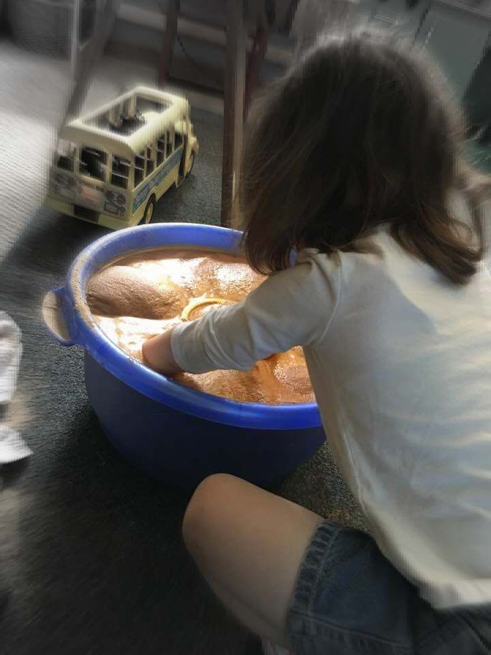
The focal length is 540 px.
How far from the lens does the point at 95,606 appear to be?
601mm

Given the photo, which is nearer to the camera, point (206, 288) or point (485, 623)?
point (485, 623)

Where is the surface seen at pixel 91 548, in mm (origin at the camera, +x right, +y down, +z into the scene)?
(-185, 266, 652)

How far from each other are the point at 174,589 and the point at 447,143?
1.85 feet

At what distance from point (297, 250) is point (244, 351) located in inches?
4.3

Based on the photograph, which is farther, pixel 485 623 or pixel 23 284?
pixel 23 284

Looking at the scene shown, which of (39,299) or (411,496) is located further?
(39,299)

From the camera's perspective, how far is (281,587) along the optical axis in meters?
0.48

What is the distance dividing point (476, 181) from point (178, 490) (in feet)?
1.78

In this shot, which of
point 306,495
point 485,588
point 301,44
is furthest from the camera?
point 306,495

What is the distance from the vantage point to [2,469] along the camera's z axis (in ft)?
2.01

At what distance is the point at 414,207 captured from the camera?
47 centimetres

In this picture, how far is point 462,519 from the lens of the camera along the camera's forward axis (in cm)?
43

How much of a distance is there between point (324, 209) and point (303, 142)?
0.20 feet

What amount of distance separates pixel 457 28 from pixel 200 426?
1265 mm

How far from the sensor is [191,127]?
1.25m

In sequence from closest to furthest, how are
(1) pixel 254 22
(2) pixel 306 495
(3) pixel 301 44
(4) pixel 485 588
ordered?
(4) pixel 485 588, (3) pixel 301 44, (1) pixel 254 22, (2) pixel 306 495

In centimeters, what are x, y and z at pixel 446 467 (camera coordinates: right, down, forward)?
(16, 11, 44)

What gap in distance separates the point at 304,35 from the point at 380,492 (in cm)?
44

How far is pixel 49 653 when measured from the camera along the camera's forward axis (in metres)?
0.54

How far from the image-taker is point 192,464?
27.3 inches

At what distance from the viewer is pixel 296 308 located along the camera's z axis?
460 mm

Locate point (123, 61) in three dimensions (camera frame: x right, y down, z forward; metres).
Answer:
(-0.14, -0.30, 0.61)
